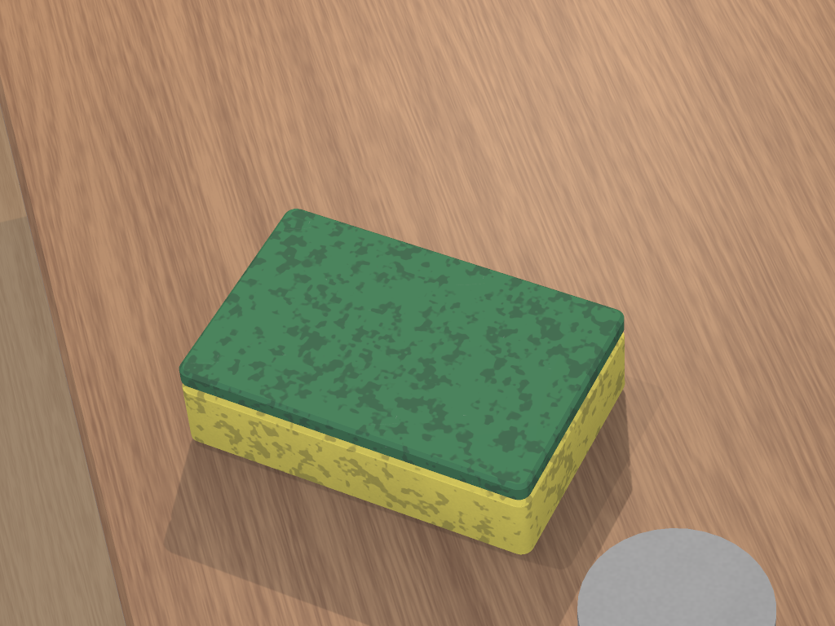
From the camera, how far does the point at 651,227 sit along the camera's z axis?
2.625 ft

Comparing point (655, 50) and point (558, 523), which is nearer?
point (558, 523)

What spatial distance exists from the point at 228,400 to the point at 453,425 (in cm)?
6.0

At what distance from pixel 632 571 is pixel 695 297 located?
351 millimetres

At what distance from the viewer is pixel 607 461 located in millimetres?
745

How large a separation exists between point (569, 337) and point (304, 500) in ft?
0.265

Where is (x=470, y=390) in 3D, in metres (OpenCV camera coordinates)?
(0.014, 0.020, 0.726)

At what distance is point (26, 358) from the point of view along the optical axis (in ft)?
5.771

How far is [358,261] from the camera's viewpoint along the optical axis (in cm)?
75.8

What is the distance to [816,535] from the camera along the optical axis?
725 millimetres

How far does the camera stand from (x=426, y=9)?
0.866m

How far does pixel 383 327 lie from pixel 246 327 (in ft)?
0.118

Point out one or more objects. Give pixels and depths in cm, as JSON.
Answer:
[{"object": "sponge", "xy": [406, 378], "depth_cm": 72.9}]

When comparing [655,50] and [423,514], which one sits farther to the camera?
[655,50]

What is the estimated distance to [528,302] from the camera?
0.744 meters

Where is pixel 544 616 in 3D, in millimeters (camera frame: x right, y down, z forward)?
(32, 76, 714)

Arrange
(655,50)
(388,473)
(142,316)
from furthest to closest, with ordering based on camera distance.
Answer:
(655,50), (142,316), (388,473)

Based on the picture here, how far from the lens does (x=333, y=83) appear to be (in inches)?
33.32
